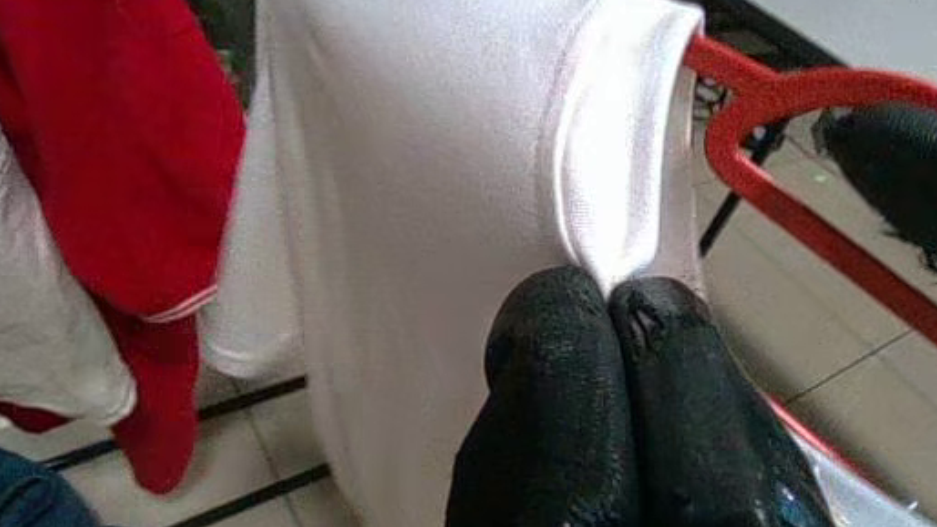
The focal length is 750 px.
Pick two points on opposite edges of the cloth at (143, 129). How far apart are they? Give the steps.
True size ≈ 13.8 cm
Edges: (27, 177), (233, 93)
Size in the image = √((233 − 27)² + (177 − 93)²) = 222 px
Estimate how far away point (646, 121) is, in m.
0.11
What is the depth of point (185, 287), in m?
0.47
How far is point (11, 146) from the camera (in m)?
0.44
